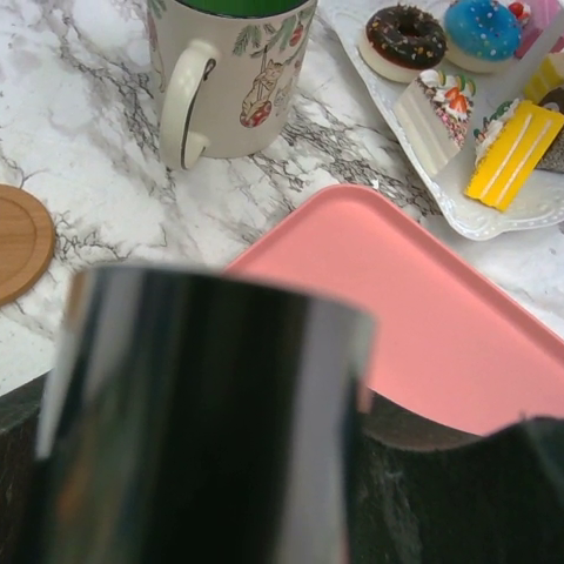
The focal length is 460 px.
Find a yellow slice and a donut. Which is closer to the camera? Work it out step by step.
Yellow slice: at (503, 170), depth ~ 31.6 cm
Donut: at (401, 44), depth ~ 35.2 cm
Compare the depths: 31.6 < 35.2
Closer: yellow slice
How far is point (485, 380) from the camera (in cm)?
27.2
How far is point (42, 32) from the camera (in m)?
0.38
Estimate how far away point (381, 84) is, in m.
0.36
